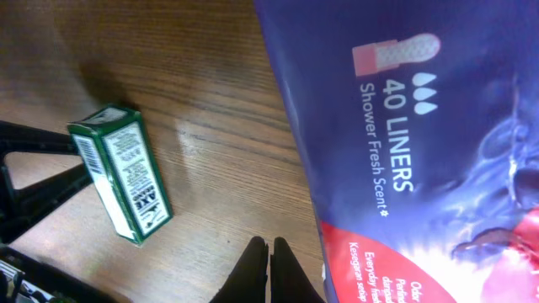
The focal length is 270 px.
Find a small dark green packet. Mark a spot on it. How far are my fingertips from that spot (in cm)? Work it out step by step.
Where the fingertips would meet: at (266, 250), depth ≈ 9.5 cm
Small dark green packet: at (109, 135), depth ≈ 16.3 cm
Forward = object depth − fingertip depth = 16.3 − 9.5 = 6.8 cm
Right of the fingertips ≈ -9.4 cm
Down from the fingertips ≈ -4.4 cm
Distance = √(forward² + right² + down²) = √(6.8² + (-9.4)² + (-4.4)²) = 12.4 cm
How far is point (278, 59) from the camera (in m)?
0.074
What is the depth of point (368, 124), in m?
0.068
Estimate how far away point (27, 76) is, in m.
0.209
